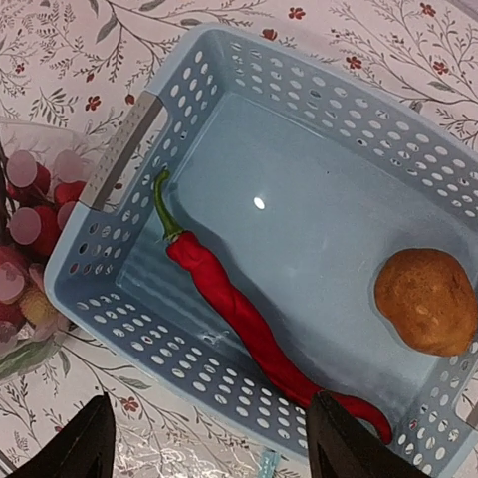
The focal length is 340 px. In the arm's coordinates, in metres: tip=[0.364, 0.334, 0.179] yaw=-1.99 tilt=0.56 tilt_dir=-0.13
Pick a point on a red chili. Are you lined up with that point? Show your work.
Red chili: at (209, 276)
Where the gripper would land: (245, 330)
Offset right in the image ≈ -0.024 m
Offset up in the image ≈ 0.039 m
Image right, in the arm's axes = (cos(yaw), sin(yaw)) = (cos(-1.99), sin(-1.99)) = (-0.407, -0.913)
Image up, in the arm's axes = (-sin(yaw), cos(yaw)) = (0.913, -0.407)
Move = offset right * image right + offset up * image up = -0.024 * (-0.407, -0.913) + 0.039 * (0.913, -0.407) = (0.045, 0.006) m
Goal = tip + move = (0.364, 0.334) + (0.045, 0.006) = (0.409, 0.340) m
Length of the move = sqrt(0.045^2 + 0.006^2) = 0.045 m
Lined up (within 0.02 m)? 0.045 >= 0.02, so no
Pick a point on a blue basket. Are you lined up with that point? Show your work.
Blue basket: at (307, 176)
Where the gripper would land: (245, 330)
Offset right in the image ≈ 0.051 m
Offset up in the image ≈ 0.112 m
Image right, in the arm's axes = (cos(yaw), sin(yaw)) = (cos(-1.99), sin(-1.99)) = (-0.407, -0.913)
Image up, in the arm's axes = (-sin(yaw), cos(yaw)) = (0.913, -0.407)
Move = offset right * image right + offset up * image up = 0.051 * (-0.407, -0.913) + 0.112 * (0.913, -0.407) = (0.081, -0.092) m
Goal = tip + move = (0.364, 0.334) + (0.081, -0.092) = (0.445, 0.242) m
Length of the move = sqrt(0.081^2 + (-0.092)^2) = 0.123 m
Lined up (within 0.02 m)? 0.123 >= 0.02, so no
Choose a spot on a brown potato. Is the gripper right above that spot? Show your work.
Brown potato: at (424, 293)
Where the gripper would land: (245, 330)
Offset right in the image ≈ 0.121 m
Offset up in the image ≈ 0.022 m
Image right, in the arm's axes = (cos(yaw), sin(yaw)) = (cos(-1.99), sin(-1.99)) = (-0.407, -0.913)
Image up, in the arm's axes = (-sin(yaw), cos(yaw)) = (0.913, -0.407)
Move = offset right * image right + offset up * image up = 0.121 * (-0.407, -0.913) + 0.022 * (0.913, -0.407) = (-0.029, -0.119) m
Goal = tip + move = (0.364, 0.334) + (-0.029, -0.119) = (0.335, 0.215) m
Length of the move = sqrt((-0.029)^2 + (-0.119)^2) = 0.122 m
Lined up (within 0.02 m)? 0.122 >= 0.02, so no
